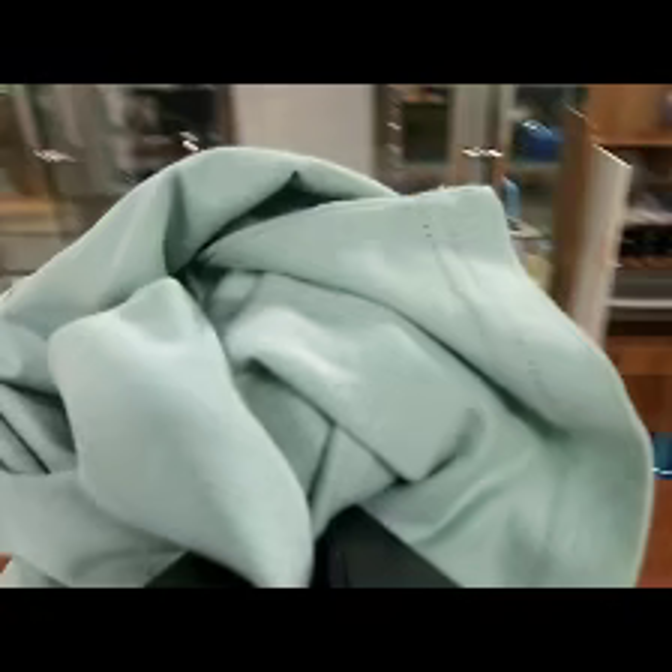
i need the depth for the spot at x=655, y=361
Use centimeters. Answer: 206.4
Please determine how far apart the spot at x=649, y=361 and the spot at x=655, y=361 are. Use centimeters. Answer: 1.9
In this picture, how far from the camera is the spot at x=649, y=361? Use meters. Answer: 2.063
